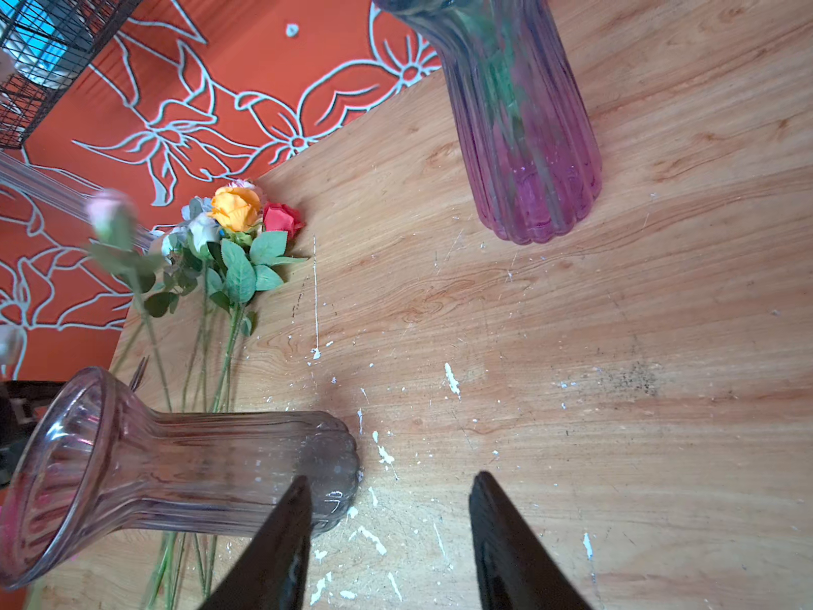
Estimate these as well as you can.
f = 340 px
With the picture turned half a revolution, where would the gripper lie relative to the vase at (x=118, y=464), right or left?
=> Left
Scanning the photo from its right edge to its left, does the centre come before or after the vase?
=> Before
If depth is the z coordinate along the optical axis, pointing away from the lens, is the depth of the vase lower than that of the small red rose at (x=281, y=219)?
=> Yes
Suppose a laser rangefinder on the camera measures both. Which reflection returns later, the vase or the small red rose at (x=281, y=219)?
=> The small red rose
